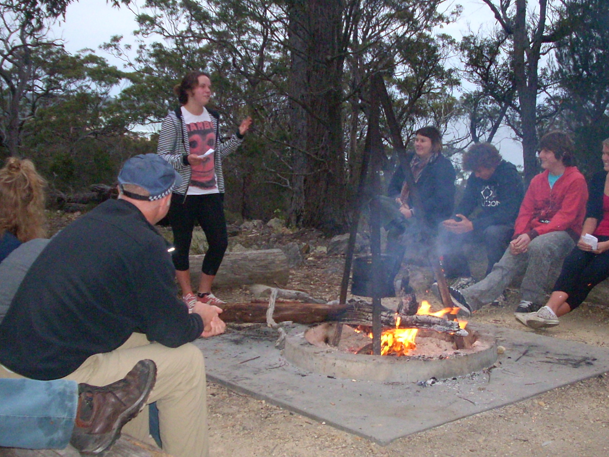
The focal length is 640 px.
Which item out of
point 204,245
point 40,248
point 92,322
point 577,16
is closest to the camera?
point 92,322

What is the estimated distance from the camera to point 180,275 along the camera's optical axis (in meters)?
5.33

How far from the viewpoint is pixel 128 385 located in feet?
6.72

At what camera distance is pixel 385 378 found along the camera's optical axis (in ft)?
12.1

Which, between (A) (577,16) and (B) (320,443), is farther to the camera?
(A) (577,16)

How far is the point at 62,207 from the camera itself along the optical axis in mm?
20891

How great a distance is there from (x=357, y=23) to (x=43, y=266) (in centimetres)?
1099

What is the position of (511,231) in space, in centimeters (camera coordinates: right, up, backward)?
(192, -3, -592)

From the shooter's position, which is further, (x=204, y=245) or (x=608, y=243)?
(x=204, y=245)

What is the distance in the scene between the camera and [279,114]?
595 inches

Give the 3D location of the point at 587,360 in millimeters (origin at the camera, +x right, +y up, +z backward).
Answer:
(1811, -844, -4058)

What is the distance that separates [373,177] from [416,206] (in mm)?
1342

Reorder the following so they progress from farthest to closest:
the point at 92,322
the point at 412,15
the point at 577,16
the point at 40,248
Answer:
1. the point at 577,16
2. the point at 412,15
3. the point at 40,248
4. the point at 92,322

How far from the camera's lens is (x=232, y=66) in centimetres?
1539

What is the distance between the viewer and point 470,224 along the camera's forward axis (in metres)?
5.81

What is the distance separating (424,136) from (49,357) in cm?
423

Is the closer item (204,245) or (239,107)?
(204,245)

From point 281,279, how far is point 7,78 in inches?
887

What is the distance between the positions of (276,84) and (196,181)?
731 centimetres

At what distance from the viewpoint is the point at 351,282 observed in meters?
6.41

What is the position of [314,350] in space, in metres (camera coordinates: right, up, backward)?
(0.06, -0.76, -3.97)

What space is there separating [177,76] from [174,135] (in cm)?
1693

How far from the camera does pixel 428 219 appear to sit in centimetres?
589
